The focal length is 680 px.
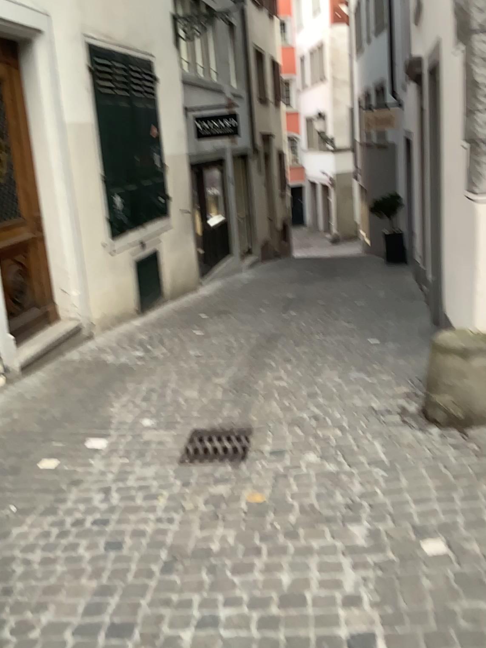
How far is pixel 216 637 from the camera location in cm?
226

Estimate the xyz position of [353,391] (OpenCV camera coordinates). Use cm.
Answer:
(73, 45, 452)

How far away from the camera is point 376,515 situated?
9.50ft

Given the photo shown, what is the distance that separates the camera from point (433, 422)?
3.79 m

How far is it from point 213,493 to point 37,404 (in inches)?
76.7

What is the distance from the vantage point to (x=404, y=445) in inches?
141

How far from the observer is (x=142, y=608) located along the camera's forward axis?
2.45 m

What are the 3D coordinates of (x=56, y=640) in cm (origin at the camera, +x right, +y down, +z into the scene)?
(-62, 106, 233)

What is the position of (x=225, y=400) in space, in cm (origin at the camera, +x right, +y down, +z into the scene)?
(-11, 52, 462)

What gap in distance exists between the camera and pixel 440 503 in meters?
2.94

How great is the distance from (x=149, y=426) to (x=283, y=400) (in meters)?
0.89

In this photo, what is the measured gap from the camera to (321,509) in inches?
119

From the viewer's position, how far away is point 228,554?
9.02 feet

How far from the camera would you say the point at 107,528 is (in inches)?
120

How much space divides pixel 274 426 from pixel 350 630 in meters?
1.91
